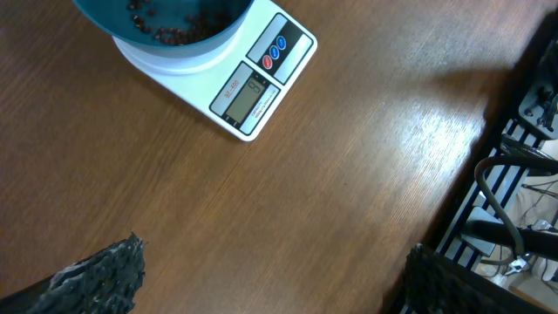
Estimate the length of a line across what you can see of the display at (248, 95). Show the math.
True span ≈ 5.0 cm
Edge pixels: (233, 118), (258, 82)
Apparent span = √((258 - 233)² + (118 - 82)²) = 44 px
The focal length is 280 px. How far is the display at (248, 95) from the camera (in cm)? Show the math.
Depth = focal length · true span / apparent span = 280 · 5.0 / 44 = 31.8 cm
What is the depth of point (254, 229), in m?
0.34
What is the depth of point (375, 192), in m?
0.36
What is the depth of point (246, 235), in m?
0.33
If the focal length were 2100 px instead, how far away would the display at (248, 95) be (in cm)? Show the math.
Depth = focal length · true span / apparent span = 2100 · 5.0 / 44 = 238.6 cm
